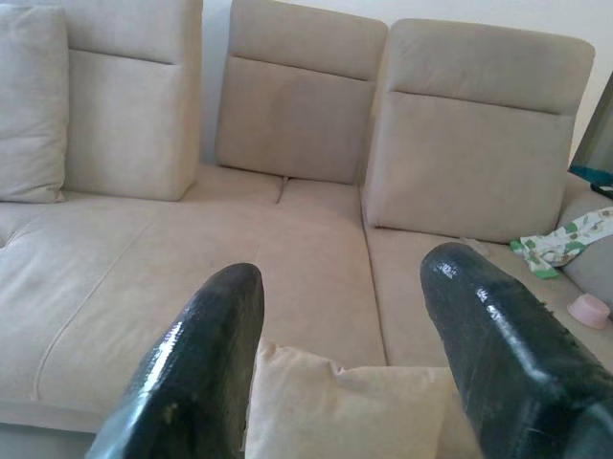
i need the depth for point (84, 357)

Estimated at 24.9 inches.

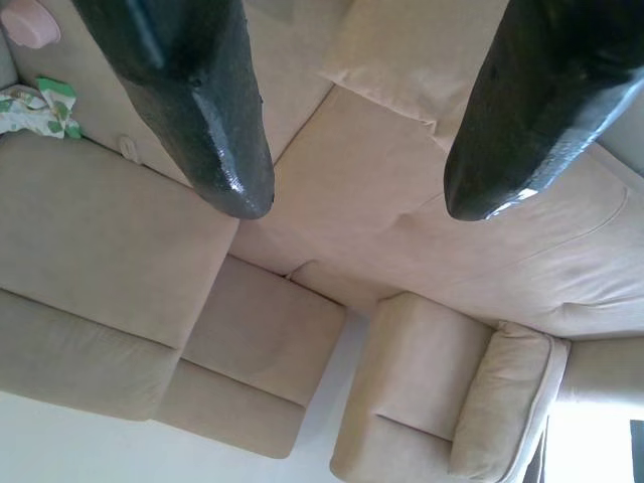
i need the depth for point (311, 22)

Estimated at 21.0 inches.

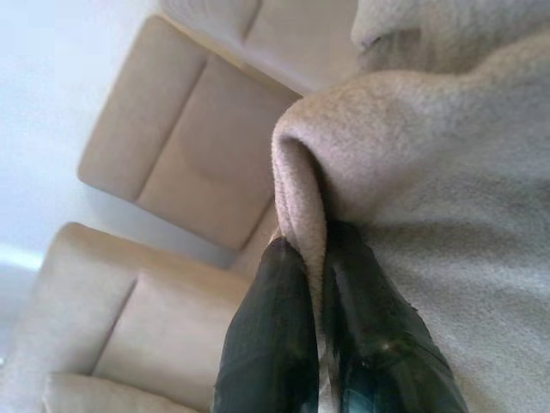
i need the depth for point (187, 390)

Estimated at 33.6 inches.

